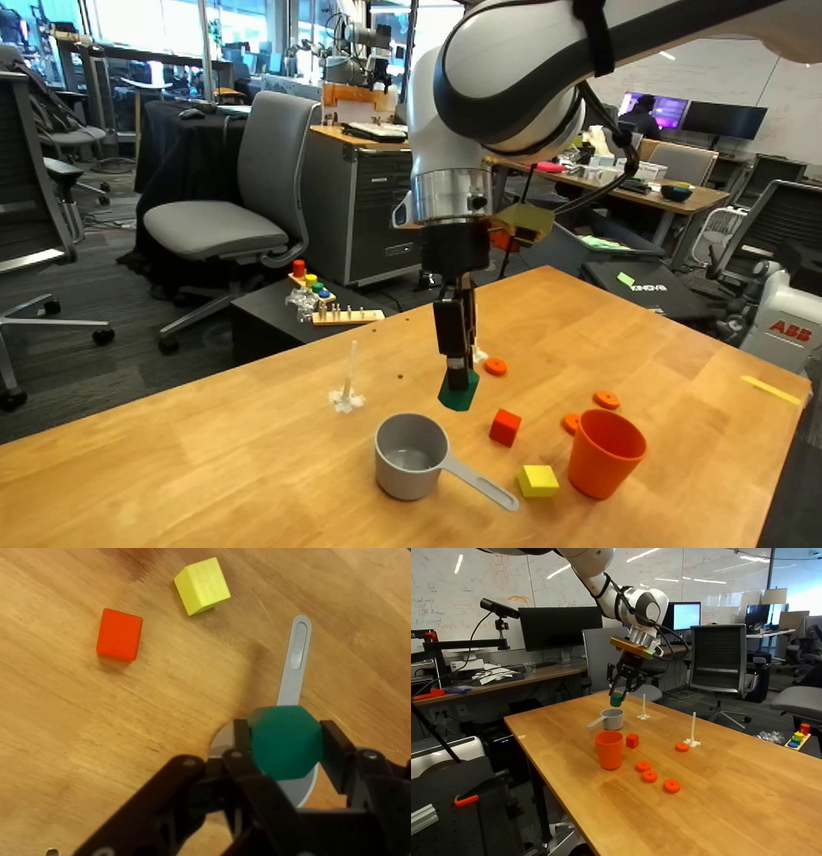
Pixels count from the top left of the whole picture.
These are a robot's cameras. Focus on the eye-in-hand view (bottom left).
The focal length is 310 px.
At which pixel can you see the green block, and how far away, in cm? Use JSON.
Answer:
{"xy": [287, 746], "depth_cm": 15.4}

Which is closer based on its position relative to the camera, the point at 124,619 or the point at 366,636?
the point at 124,619

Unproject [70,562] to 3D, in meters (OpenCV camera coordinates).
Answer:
(-0.105, -0.109, 0.253)

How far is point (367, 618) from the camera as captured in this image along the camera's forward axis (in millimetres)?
344

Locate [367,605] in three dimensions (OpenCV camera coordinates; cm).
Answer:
(18.2, -10.9, 34.3)

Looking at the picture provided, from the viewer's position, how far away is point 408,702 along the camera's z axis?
36.8 cm

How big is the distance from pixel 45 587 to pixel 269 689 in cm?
20.9

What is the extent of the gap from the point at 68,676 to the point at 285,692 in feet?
0.564

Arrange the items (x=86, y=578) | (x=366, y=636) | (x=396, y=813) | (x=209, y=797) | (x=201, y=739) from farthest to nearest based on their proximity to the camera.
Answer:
1. (x=366, y=636)
2. (x=201, y=739)
3. (x=86, y=578)
4. (x=209, y=797)
5. (x=396, y=813)

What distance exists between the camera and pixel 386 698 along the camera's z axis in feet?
1.171

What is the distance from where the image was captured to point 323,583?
1.063 feet

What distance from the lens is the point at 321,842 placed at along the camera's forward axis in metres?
0.081

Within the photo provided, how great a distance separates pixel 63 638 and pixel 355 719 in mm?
303

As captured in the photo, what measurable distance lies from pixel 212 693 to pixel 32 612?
0.155 metres

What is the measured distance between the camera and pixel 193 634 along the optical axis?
28.4 centimetres

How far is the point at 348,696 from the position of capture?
340 millimetres

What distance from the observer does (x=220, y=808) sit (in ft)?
0.400

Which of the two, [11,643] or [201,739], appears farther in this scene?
[201,739]
